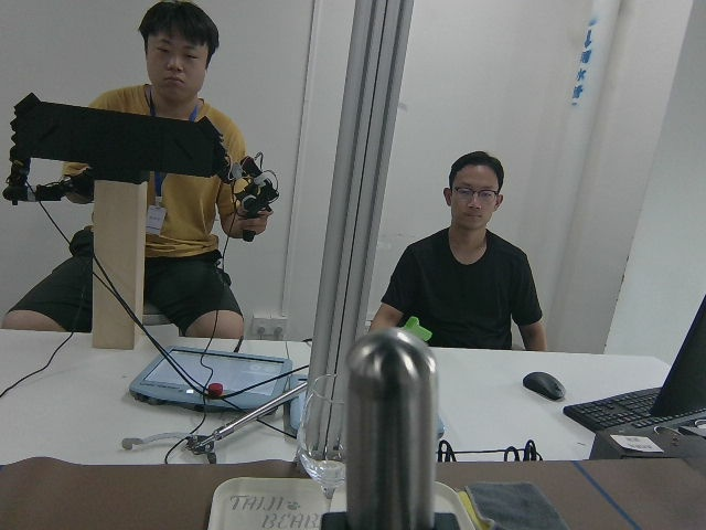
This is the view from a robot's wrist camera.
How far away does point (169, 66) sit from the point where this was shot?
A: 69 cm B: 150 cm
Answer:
B
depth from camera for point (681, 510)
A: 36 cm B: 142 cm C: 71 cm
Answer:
C
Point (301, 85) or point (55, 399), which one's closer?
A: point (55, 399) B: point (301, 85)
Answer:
A
